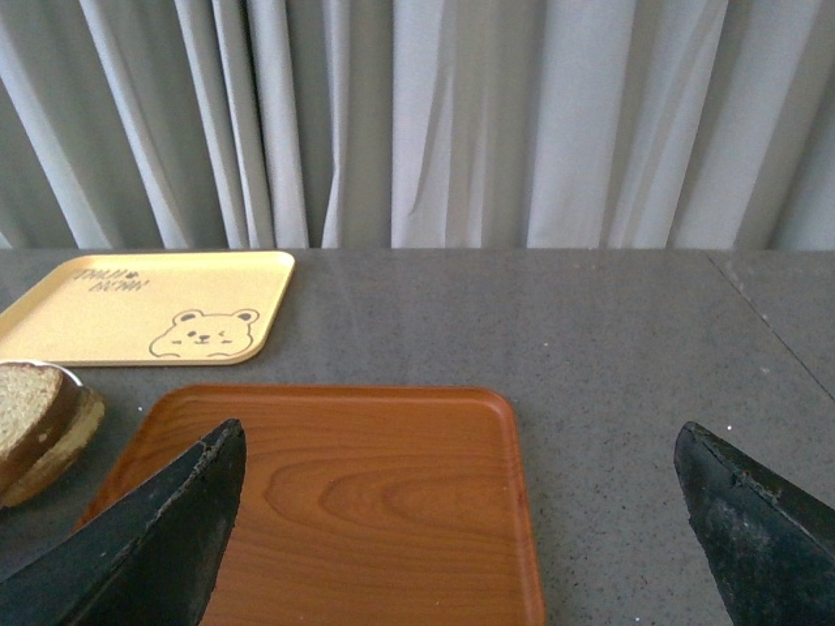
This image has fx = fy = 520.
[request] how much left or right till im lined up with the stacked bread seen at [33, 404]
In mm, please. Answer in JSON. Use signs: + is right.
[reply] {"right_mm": -271}
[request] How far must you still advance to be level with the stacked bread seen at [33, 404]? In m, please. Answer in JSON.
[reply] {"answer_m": 0.197}
